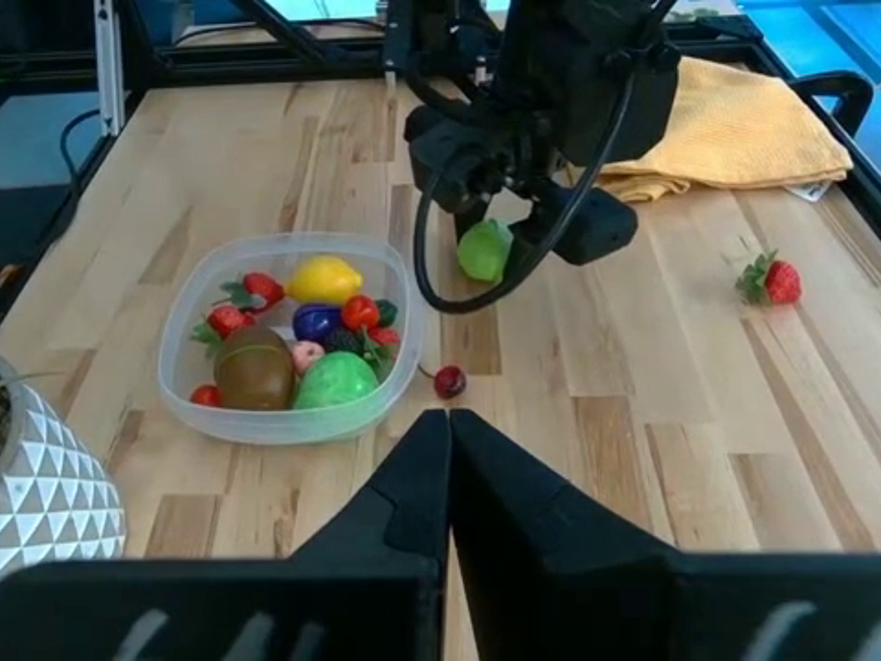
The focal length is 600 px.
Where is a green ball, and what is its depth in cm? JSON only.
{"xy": [338, 382], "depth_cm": 36.8}
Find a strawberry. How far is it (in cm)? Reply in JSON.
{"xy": [766, 283], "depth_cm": 43.3}
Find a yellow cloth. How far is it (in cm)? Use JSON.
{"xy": [746, 140], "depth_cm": 53.7}
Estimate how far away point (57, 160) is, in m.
0.633
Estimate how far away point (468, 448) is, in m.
0.087
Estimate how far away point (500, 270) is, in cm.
45.3
